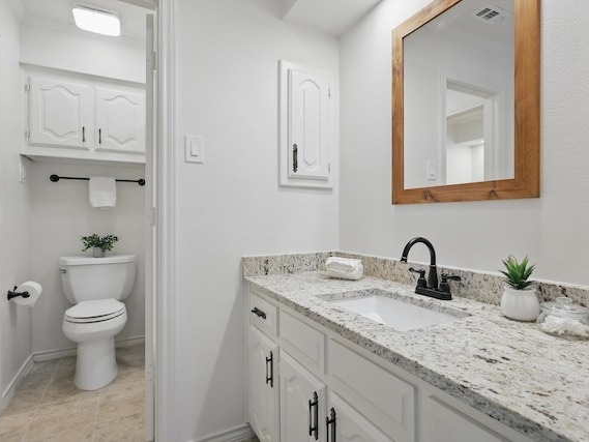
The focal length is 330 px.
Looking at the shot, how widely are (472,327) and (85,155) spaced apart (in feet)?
8.95

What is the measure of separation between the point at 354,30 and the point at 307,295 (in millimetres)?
1446

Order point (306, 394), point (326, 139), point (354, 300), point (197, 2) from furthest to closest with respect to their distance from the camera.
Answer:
point (326, 139) → point (197, 2) → point (354, 300) → point (306, 394)

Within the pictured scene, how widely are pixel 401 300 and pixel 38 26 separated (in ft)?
9.72

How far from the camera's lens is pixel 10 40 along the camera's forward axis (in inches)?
83.8

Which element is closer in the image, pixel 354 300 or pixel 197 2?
pixel 354 300

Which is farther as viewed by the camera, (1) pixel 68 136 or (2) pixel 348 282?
(1) pixel 68 136

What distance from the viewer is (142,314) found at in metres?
2.88

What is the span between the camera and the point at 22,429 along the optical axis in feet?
5.81

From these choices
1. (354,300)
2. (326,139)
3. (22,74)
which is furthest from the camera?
(22,74)

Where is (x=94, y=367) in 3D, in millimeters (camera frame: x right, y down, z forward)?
(-1307, 965, 2200)

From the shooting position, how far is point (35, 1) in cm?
217

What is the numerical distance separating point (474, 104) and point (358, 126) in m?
0.66

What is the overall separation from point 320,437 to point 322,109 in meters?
1.53

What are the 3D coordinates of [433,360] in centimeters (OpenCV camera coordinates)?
(28, 28, 64)

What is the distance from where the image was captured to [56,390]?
2.16m

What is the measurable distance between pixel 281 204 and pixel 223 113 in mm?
529

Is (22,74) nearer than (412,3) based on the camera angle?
No

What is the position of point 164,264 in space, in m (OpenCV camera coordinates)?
(-0.57, 0.19, 1.46)

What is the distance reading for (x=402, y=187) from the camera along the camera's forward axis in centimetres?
146

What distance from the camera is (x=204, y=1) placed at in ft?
5.09

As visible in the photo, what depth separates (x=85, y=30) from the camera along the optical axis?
7.92 feet

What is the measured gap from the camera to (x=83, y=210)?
2.71 meters
